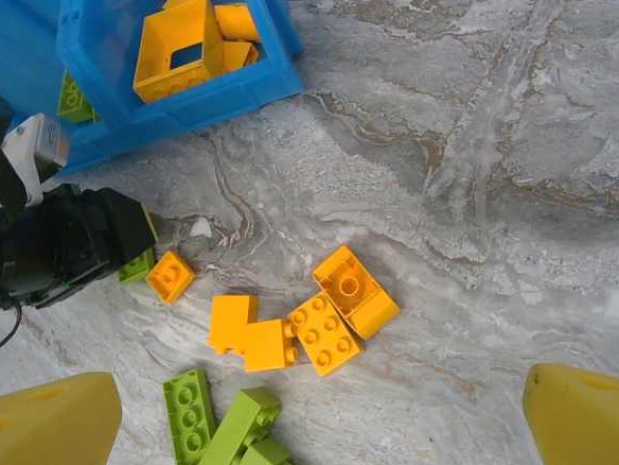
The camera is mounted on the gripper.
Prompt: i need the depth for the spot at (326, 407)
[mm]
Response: about 280 mm

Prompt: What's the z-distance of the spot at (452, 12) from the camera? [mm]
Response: about 333 mm

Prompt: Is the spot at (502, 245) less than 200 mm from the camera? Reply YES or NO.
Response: NO

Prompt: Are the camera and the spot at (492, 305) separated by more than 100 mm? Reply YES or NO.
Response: YES

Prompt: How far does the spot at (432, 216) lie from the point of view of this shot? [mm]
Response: about 291 mm

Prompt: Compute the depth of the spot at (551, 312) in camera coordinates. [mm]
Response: about 249 mm

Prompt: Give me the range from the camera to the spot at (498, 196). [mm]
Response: about 279 mm

